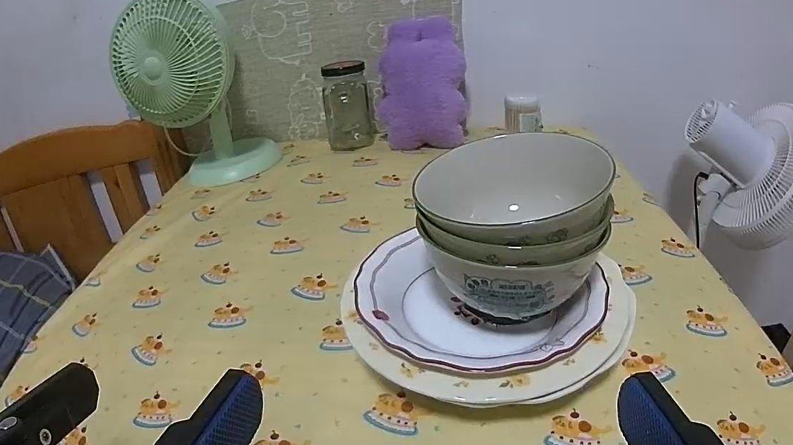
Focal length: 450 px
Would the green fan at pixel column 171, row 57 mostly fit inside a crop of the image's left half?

yes

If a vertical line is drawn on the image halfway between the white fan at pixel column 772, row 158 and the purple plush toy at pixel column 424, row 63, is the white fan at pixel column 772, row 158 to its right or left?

right

